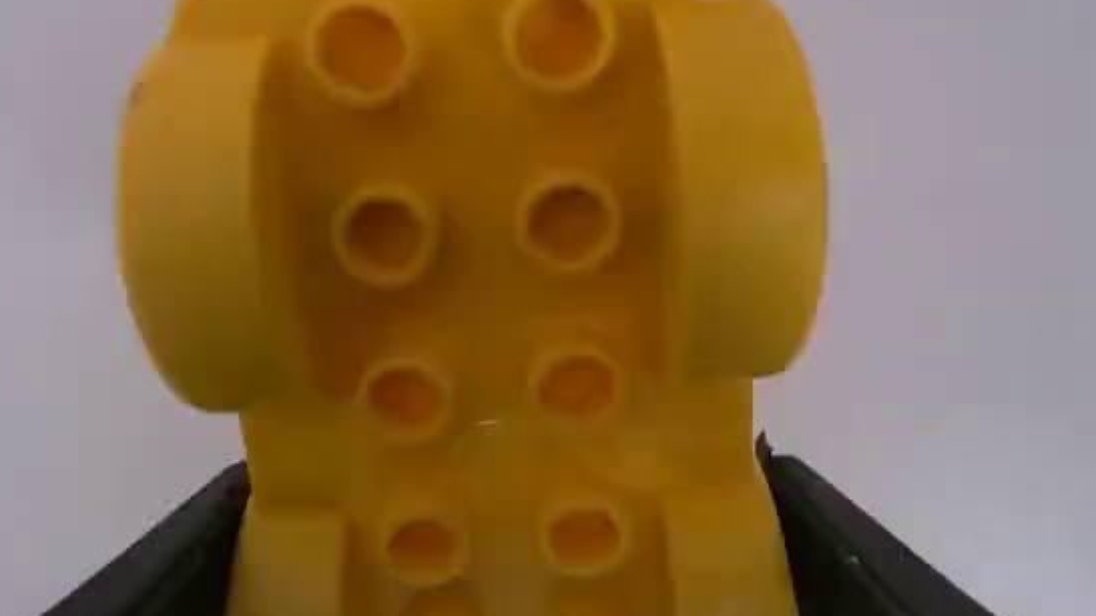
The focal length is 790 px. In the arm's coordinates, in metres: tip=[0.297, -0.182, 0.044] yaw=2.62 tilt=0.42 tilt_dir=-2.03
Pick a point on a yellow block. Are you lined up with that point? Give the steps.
Yellow block: pixel (478, 312)
Where the gripper would land: (517, 502)
Offset right in the picture ≈ -0.003 m
Offset up in the picture ≈ 0.027 m
Picture right, in the arm's axes = (cos(yaw), sin(yaw)) = (cos(2.62), sin(2.62)) = (-0.867, 0.498)
Picture up, in the arm's axes = (-sin(yaw), cos(yaw)) = (-0.498, -0.867)
Move = offset right * picture right + offset up * picture up = -0.003 * (-0.867, 0.498) + 0.027 * (-0.498, -0.867) = (-0.011, -0.025) m
New position = tip + move = (0.297, -0.182) + (-0.011, -0.025) = (0.286, -0.207) m
Distance to move = sqrt((-0.011)^2 + (-0.025)^2) = 0.027 m
Lined up (within 0.02 m)? 0.027 >= 0.02, so no
